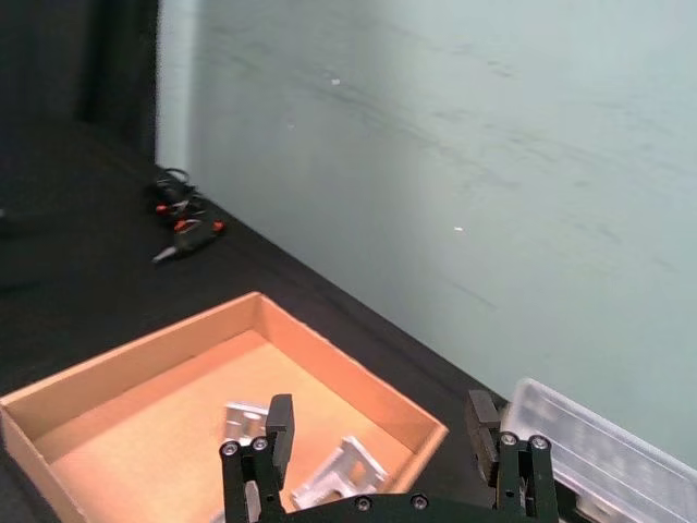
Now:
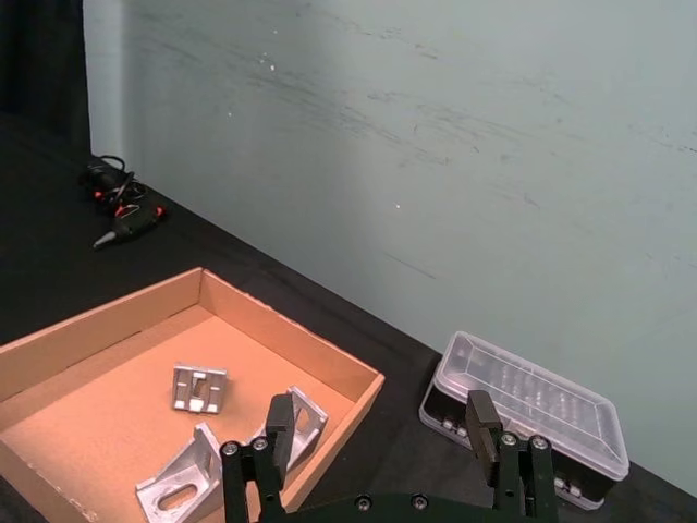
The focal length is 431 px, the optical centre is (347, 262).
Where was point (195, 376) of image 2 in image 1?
[246, 416]
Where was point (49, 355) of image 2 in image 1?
[106, 381]
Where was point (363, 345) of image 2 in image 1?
[420, 384]
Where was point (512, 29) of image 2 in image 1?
[599, 47]
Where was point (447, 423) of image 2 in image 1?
hidden
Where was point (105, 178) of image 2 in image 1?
[169, 191]
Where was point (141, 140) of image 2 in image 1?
[203, 148]
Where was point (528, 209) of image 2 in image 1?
[605, 241]
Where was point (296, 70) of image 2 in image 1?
[360, 85]
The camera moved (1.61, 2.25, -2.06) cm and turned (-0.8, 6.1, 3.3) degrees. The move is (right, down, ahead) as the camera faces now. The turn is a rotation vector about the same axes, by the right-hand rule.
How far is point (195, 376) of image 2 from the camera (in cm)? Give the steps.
Same point in image 1: (246, 416)
Lens distortion: small
Without the rotation = (246, 416) rotated by (0.8, -6.1, -3.3) degrees = (206, 421)
Shift in y = 421 − 376 = 45 px
Pixels from centre = 421 − 262 = 159 px
Depth = (focal length × move down − pixels from centre × move ahead) ÷ shift = (431 × 2.25 − 159 × (-2.06)) ÷ 45 = (969.75 − (-327.54)) ÷ 45 = 1297.29 ÷ 45 = 28.8 cm
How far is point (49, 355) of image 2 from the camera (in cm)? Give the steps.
Same point in image 1: (106, 381)
Lens distortion: small
Without the rotation = (106, 381) rotated by (0.8, -6.1, -3.3) degrees = (51, 398)
Shift in y = 398 − 355 = 43 px
Pixels from centre = 398 − 262 = 136 px
Depth = (focal length × move down − pixels from centre × move ahead) ÷ shift = (431 × 2.25 − 136 × (-2.06)) ÷ 43 = (969.75 − (-280.16)) ÷ 43 = 1249.91 ÷ 43 = 29.1 cm
